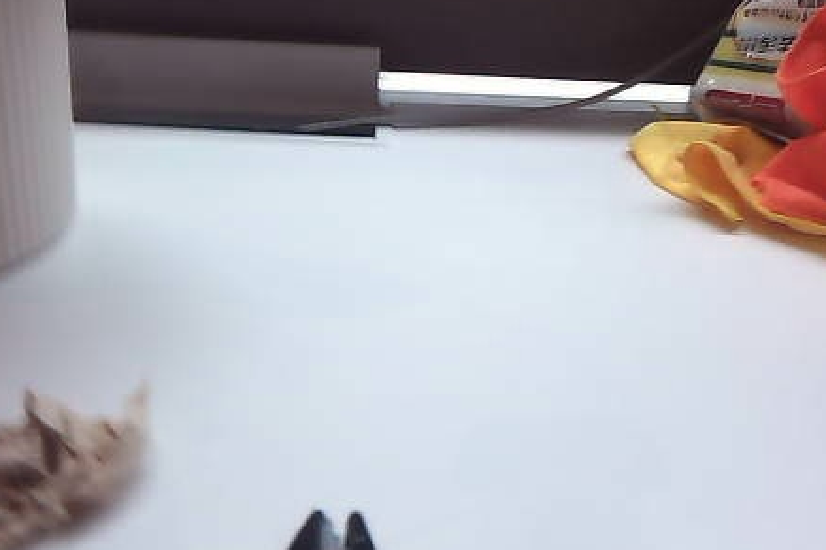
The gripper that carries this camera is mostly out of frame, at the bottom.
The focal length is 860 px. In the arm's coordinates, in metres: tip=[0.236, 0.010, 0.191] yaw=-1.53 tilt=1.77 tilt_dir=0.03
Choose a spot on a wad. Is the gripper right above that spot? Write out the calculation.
Wad: at (40, 471)
Spot straight below the gripper: below the picture
Offset right in the picture ≈ -0.135 m
Offset up in the picture ≈ 0.188 m
Picture right, in the arm's axes = (cos(yaw), sin(yaw)) = (cos(-1.53), sin(-1.53)) = (0.041, -0.999)
Picture up, in the arm's axes = (-sin(yaw), cos(yaw)) = (0.999, 0.041)
Move = offset right × picture right + offset up × picture up = -0.135 × (0.041, -0.999) + 0.188 × (0.999, 0.041) = (0.182, 0.143) m
Goal = tip + move = (0.236, 0.010) + (0.182, 0.143) = (0.418, 0.153) m
Distance to move = √(0.182² + 0.143²) = 0.231 m
Lined up (within 0.02 m)? 0.231 ≥ 0.02, so no
